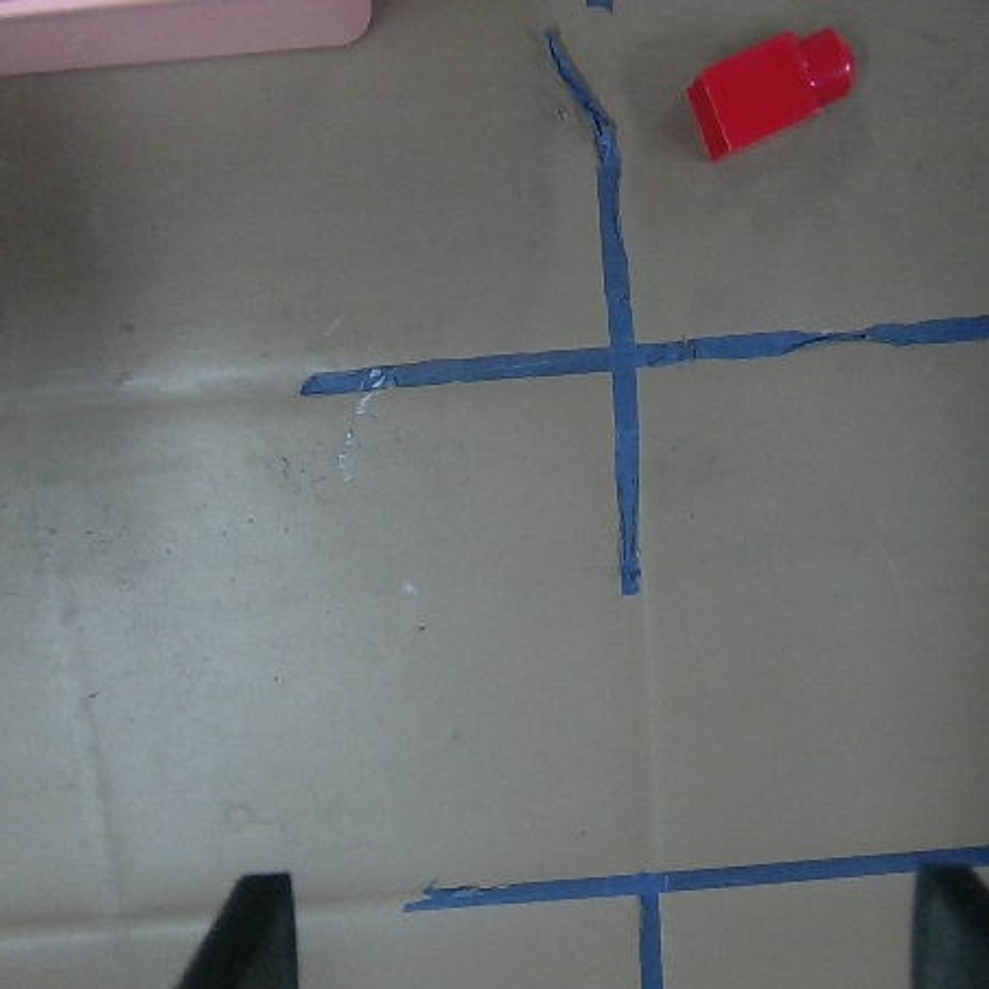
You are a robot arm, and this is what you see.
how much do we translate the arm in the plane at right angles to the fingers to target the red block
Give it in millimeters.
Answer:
right: 79 millimeters; up: 194 millimeters
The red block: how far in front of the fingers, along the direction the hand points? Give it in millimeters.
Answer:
~236 millimeters
